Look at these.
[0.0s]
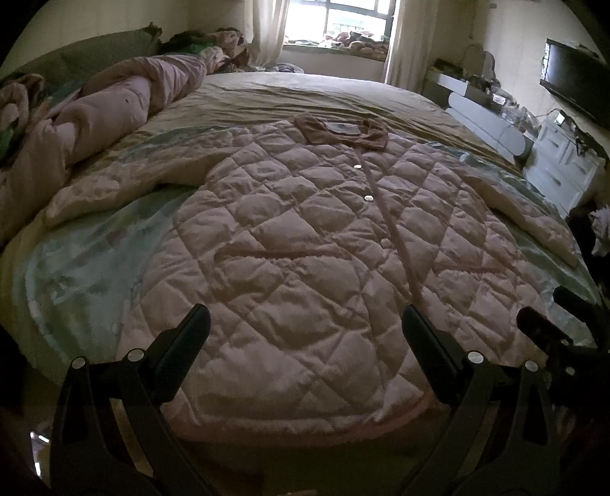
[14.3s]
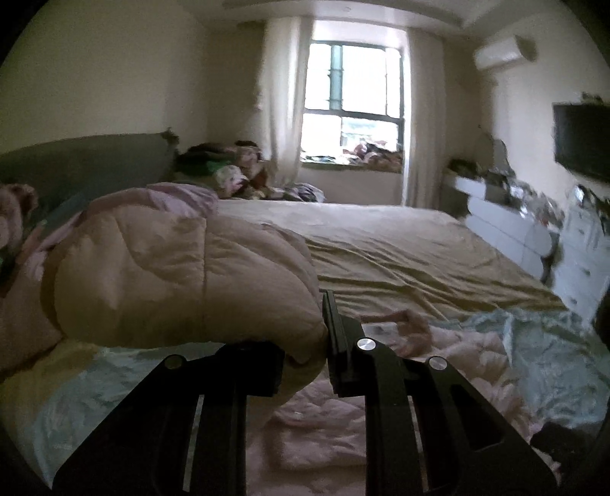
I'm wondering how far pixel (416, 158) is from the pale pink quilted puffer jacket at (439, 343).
249.3 cm
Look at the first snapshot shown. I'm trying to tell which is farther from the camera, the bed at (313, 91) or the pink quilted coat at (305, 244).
the bed
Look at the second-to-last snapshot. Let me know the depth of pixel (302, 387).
13.7 cm
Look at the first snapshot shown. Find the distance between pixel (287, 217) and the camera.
28.4 cm
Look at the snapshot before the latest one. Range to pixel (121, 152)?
50.2 cm
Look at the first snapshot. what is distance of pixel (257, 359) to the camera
15.0 cm
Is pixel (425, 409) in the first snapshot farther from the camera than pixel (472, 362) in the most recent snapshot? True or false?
false
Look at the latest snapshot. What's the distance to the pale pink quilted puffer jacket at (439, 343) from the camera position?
40.2 cm
